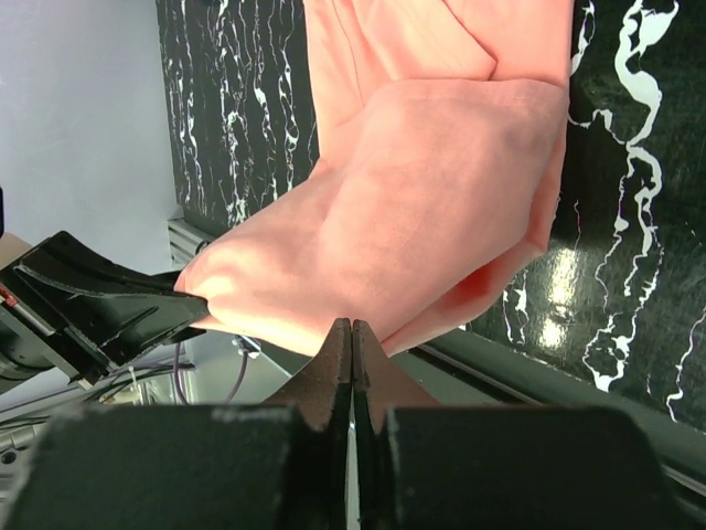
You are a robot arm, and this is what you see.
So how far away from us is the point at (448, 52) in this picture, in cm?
It's roughly 27.2 cm from the lens.
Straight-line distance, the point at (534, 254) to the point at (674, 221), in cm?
It's about 6.9 cm.
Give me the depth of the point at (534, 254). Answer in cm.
Maybe 24.7 cm.
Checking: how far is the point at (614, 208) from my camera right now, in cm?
23.8 cm, roughly.
